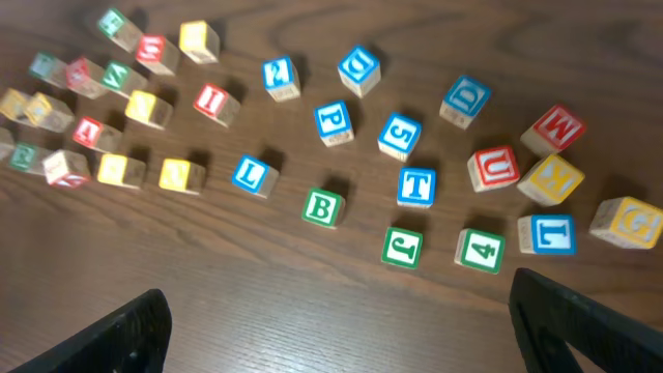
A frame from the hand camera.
Q: If you stood in front of the camera looking at it, would the yellow-faced cube at [182, 174] be on your left?
A: no
Q: If the image were wrongly displayed as its mirror image, which way would one look from the block at [553, 177] to find the yellow-faced cube at [182, 174], right or left?
A: right
Q: Suppose two grippers wait at opposite side edges of the image. Which one, right or left, has the shorter reach to the block at [553, 177]?
A: right
